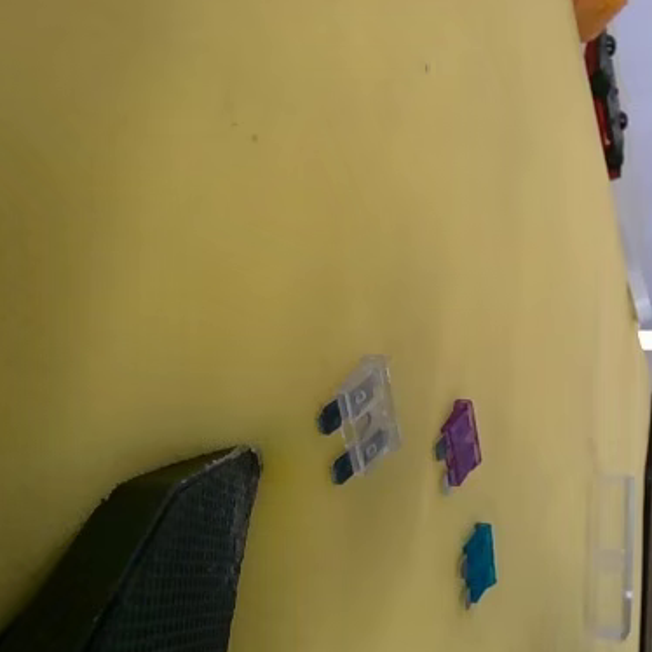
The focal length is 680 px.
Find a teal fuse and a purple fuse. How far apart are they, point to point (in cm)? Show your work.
Teal fuse: pixel (480, 563), depth ≈ 19.2 cm
Purple fuse: pixel (461, 443), depth ≈ 17.8 cm
Gap across the image ≈ 3.5 cm
Depth gap = 19.2 - 17.8 = 1.4 cm
Distance = sqrt(gap across the image^2 + depth gap^2) = sqrt(3.5^2 + 1.4^2) = 3.8 cm
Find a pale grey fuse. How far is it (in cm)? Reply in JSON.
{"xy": [359, 414], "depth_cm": 12.9}
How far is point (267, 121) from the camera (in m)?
0.11
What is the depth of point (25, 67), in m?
0.07
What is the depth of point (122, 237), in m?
0.08
